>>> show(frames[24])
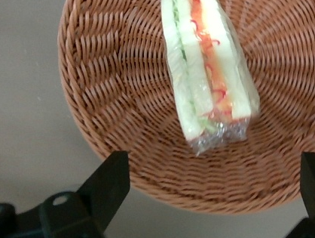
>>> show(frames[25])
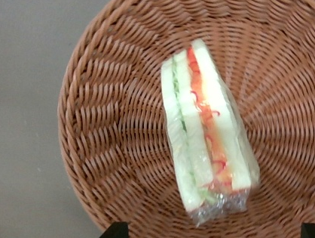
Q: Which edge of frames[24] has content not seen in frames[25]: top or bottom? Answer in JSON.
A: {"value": "bottom"}
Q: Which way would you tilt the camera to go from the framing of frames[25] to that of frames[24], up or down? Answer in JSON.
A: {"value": "down"}
